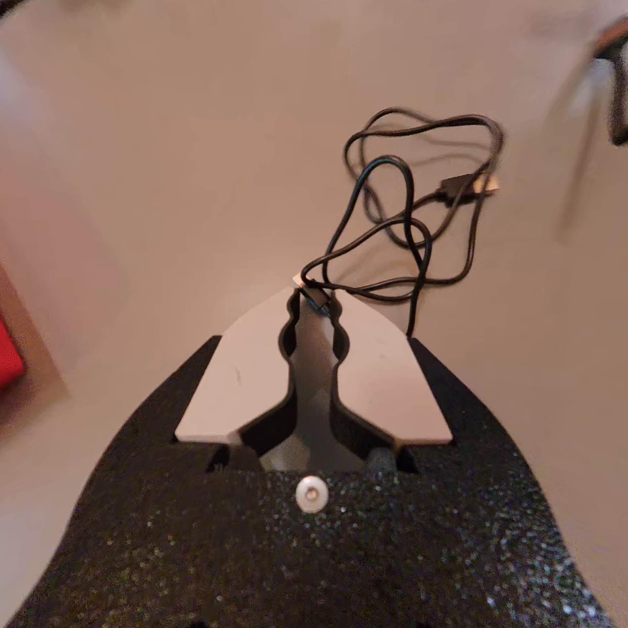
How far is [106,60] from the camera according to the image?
0.206 metres

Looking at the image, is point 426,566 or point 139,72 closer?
point 426,566

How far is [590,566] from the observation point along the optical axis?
0.116 metres

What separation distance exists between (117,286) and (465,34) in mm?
282

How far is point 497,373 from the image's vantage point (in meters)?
0.136

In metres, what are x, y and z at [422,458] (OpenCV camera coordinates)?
(0.024, 0.032, 0.058)

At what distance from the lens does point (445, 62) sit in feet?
0.563

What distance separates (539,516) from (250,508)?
0.054 m

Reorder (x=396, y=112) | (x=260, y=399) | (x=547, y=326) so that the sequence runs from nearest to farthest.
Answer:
1. (x=260, y=399)
2. (x=547, y=326)
3. (x=396, y=112)

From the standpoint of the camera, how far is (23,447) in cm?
15.8

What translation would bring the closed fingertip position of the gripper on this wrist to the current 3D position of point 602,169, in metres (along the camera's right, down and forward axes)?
(0.162, -0.071, 0.005)

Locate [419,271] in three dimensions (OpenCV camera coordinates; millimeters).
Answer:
(58, -23, 144)

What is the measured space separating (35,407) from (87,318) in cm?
6.1

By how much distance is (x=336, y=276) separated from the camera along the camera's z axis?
0.155m

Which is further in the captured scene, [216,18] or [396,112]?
[216,18]

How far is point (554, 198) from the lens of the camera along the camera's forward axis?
148 millimetres

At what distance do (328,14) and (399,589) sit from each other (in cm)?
29.7

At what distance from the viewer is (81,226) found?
0.598ft

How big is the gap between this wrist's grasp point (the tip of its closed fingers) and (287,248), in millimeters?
39

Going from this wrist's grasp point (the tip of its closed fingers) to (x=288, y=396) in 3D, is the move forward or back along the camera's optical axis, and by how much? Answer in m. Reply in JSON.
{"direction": "back", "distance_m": 0.071}

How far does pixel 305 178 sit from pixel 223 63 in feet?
0.383

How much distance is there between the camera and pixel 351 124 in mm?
172

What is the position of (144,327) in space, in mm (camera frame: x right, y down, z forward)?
(-105, 8, 164)

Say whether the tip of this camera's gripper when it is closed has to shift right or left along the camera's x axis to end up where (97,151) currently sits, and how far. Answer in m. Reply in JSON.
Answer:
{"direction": "left", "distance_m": 0.157}

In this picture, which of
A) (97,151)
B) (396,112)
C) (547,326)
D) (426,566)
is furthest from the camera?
(97,151)

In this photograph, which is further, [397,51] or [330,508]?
[397,51]

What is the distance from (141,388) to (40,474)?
0.248 feet
